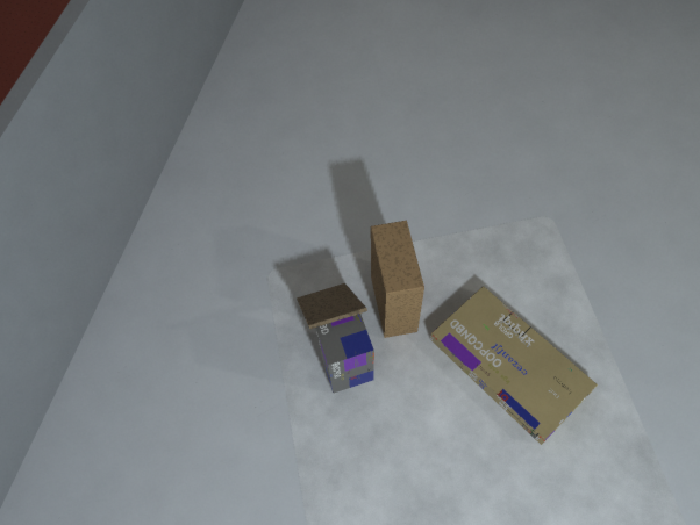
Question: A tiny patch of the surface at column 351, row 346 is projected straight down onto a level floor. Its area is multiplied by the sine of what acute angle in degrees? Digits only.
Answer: 90

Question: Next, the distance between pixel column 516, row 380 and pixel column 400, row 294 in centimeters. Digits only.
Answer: 17

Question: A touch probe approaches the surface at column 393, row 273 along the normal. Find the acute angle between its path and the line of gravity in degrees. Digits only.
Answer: 0

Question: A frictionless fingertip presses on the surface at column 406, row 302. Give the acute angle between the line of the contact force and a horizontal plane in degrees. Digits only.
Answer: 0

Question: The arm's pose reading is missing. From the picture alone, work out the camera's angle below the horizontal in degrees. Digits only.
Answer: 62

